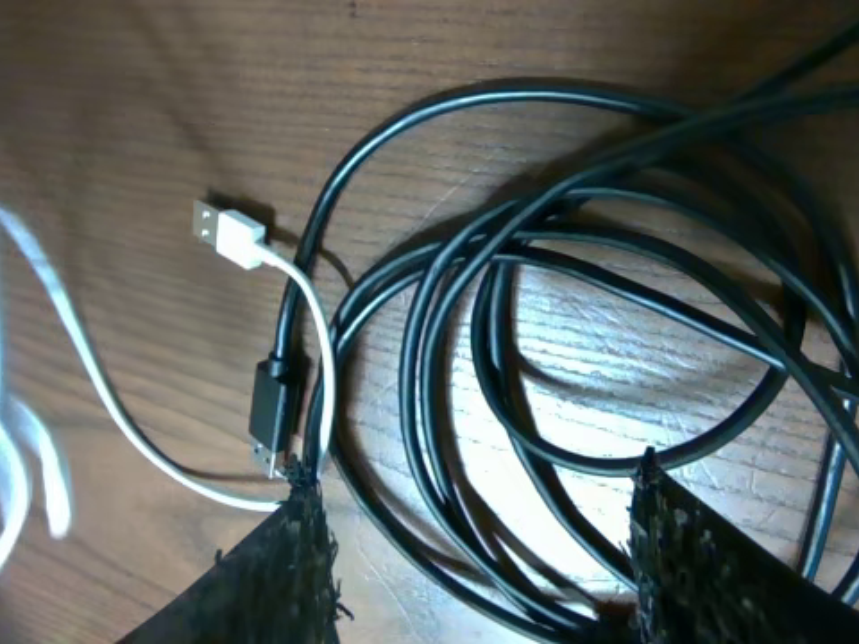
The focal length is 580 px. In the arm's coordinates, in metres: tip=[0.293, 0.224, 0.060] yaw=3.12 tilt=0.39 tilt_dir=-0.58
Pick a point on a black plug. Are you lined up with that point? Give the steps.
Black plug: at (276, 403)
Spot straight below the gripper: (548, 392)
Gap right in the picture ≈ -0.083 m
Gap up in the picture ≈ -0.011 m
Picture right, in the arm's axes = (cos(yaw), sin(yaw)) = (cos(3.12), sin(3.12)) = (-1.000, 0.022)
Picture up, in the arm's axes = (-sin(yaw), cos(yaw)) = (-0.022, -1.000)
Move = gap right × picture right + gap up × picture up = -0.083 × (-1.000, 0.022) + (-0.011) × (-0.022, -1.000) = (0.083, 0.009) m
Goal = tip + move = (0.293, 0.224) + (0.083, 0.009) = (0.376, 0.233) m
Distance to move = √(0.083² + 0.009²) = 0.083 m
Lined up (within 0.02 m)? 0.083 ≥ 0.02, so no
